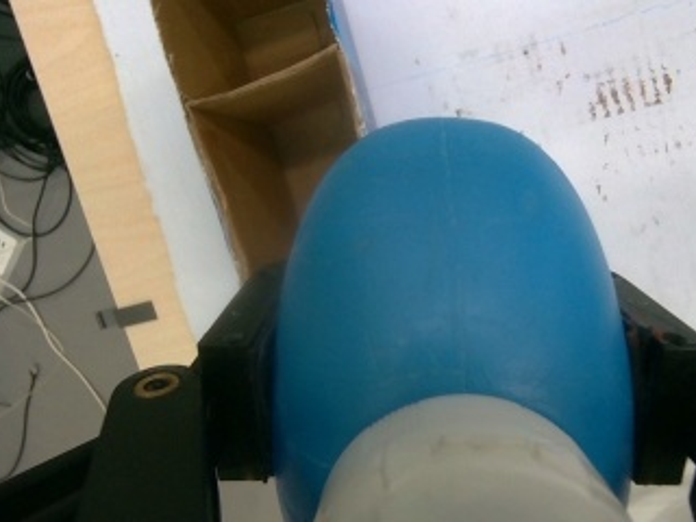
Question: For this image, determine the depth of the spot at pixel (125, 57).
A: 18.2in
B: 27.7in
C: 11.9in
Answer: A

Question: Is the camera closer to the spot at pixel (142, 90) than to the spot at pixel (681, 344)?
A: No
B: Yes
Answer: A

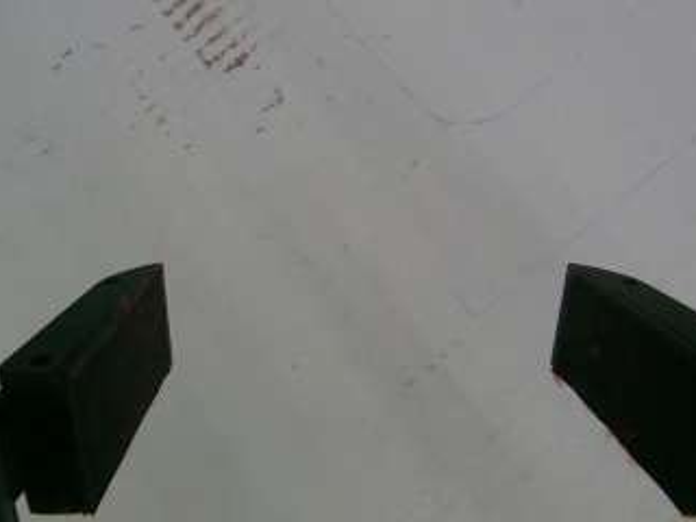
Question: For this image, determine the depth of the spot at pixel (494, 309).
A: 9.9in
B: 6.8in
Answer: A

Question: Is the camera closer to the spot at pixel (588, 364) than to the spot at pixel (140, 122)?
A: Yes
B: No
Answer: A

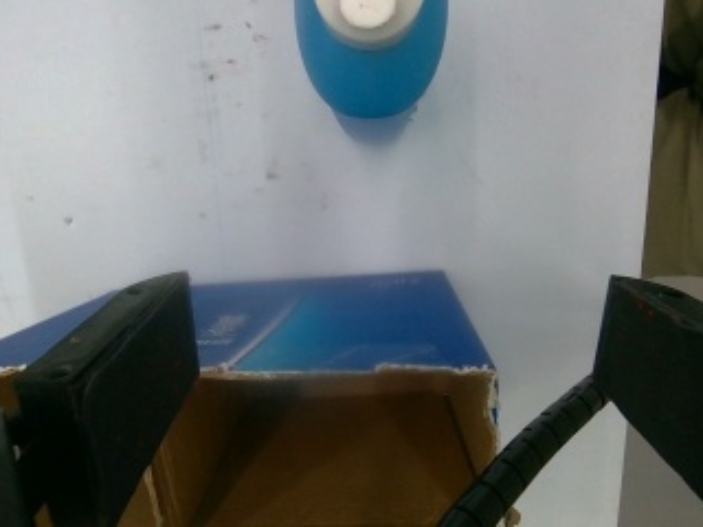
Question: For this image, determine the depth of the spot at pixel (20, 196).
A: 3.4in
B: 27.5in
C: 13.7in
D: 6.8in
Answer: C

Question: Is the camera closer to the spot at pixel (53, 460) than to the spot at pixel (236, 440)?
A: No
B: Yes
Answer: B

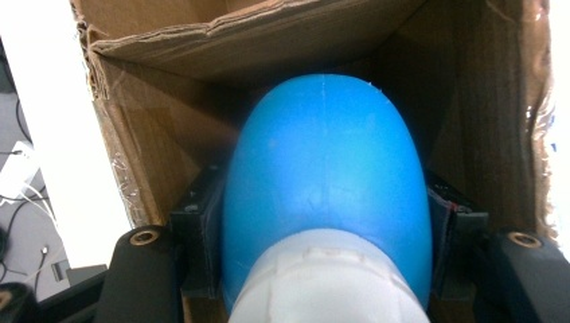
Question: For this image, determine the depth of the spot at pixel (238, 32).
A: 4.6in
B: 2.9in
Answer: B

Question: Is the camera closer to the spot at pixel (527, 51) than to the spot at pixel (330, 31)?
A: No
B: Yes
Answer: B

